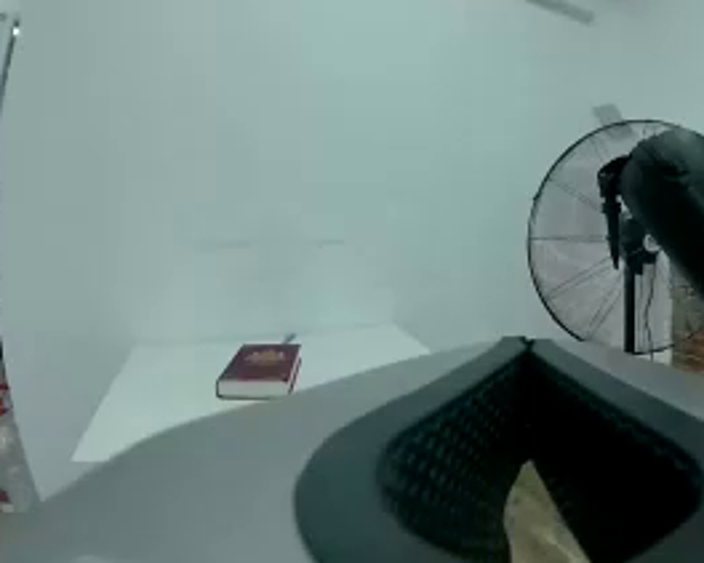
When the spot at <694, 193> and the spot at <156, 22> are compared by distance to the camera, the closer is the spot at <694, 193>.
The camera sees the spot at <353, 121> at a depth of 125 cm.
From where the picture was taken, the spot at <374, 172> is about 129 cm away.
